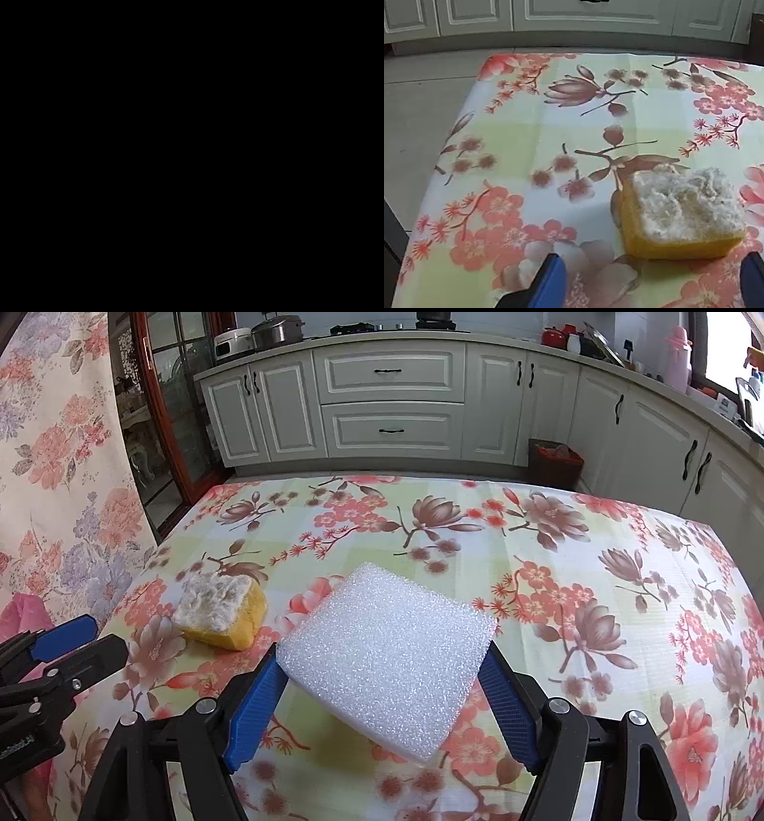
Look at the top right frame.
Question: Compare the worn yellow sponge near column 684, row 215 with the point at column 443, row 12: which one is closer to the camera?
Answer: The worn yellow sponge near column 684, row 215

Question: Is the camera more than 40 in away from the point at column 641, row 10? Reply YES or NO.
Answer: YES

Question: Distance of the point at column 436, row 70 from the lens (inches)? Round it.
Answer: 60 in

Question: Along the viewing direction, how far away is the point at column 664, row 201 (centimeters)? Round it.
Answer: 18 cm

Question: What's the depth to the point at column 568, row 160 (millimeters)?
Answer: 243 mm

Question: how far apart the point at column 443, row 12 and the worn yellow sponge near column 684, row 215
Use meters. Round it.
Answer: 1.64 m

